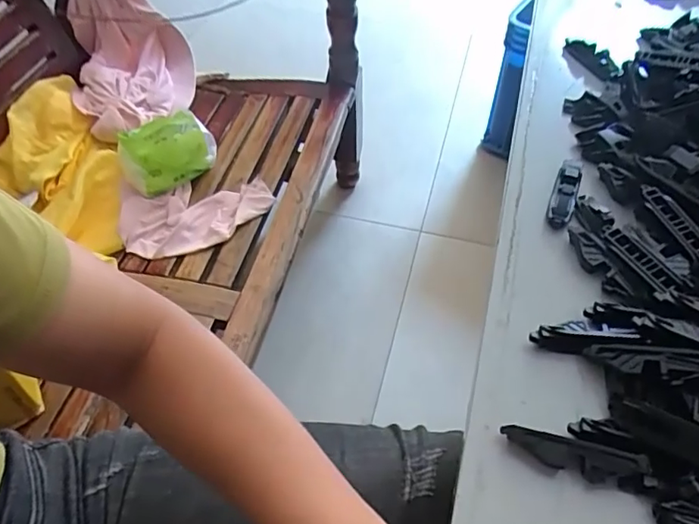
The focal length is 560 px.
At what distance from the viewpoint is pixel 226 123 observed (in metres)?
1.056

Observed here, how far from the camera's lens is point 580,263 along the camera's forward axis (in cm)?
42.7

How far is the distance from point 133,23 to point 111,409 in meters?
0.835

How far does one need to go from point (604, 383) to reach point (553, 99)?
309mm

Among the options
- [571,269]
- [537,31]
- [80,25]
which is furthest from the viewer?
[80,25]

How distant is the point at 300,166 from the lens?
90.6 centimetres

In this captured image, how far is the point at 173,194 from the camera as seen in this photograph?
870 mm

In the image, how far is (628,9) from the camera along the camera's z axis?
0.658 metres

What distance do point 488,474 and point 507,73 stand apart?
1026mm

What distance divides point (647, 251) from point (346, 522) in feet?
0.921

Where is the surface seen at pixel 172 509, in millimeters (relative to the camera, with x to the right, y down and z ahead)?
(-134, 188, 421)

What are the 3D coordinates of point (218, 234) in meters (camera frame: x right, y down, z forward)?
(-0.191, -0.040, 0.812)

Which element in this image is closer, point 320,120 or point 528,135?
point 528,135

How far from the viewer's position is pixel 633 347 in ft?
1.143

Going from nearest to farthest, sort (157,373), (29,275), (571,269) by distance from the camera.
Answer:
(29,275), (157,373), (571,269)

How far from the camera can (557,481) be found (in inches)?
13.19

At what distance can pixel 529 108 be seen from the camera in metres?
0.557

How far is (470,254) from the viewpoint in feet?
3.282

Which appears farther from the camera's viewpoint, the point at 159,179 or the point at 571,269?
the point at 159,179

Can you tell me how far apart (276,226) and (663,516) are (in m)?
0.616

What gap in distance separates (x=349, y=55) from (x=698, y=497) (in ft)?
3.109

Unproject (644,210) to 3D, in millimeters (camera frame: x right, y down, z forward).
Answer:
(223, -39, 423)
